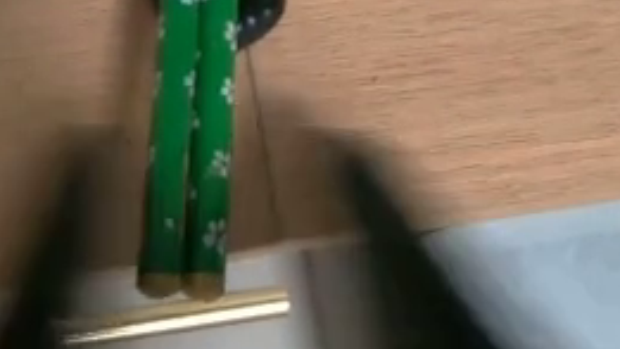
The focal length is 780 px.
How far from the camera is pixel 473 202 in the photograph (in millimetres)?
159

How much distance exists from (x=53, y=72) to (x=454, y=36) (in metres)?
0.080

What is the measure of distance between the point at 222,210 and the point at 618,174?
9.1 centimetres

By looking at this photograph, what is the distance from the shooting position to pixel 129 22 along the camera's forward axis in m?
0.148

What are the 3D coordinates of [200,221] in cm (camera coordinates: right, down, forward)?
(-1.6, 0.7, 11.4)

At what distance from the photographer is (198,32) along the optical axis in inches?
4.81

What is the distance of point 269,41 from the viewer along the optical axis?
153 millimetres

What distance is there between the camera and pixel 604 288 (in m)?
1.026

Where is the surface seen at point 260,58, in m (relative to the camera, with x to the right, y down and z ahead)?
(-0.010, -0.023, 0.152)

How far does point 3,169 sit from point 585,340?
0.967 m

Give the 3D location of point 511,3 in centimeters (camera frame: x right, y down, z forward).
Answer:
(4.0, -3.5, 16.8)

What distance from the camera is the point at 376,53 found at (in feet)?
0.520

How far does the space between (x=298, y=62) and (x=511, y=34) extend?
0.045 meters

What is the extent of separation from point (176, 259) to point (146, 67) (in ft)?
0.163

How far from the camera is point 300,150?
0.150 m

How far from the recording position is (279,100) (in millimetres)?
151

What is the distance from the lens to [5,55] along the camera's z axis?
140mm
